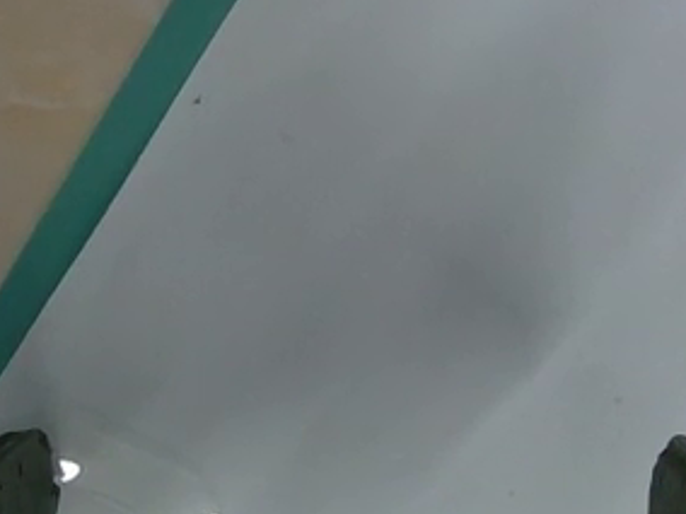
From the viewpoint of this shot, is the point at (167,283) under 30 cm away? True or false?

true

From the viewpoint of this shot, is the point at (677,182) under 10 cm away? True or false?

false

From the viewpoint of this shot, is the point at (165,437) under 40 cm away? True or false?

true

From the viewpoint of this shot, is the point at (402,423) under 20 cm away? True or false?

true

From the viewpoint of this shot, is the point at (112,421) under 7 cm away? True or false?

false

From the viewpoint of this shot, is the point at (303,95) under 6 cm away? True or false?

false

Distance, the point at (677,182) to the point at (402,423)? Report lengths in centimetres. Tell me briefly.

Measured point to point, the point at (677,182) and the point at (402,423) are 6.1 cm apart.

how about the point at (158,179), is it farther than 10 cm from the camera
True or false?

true

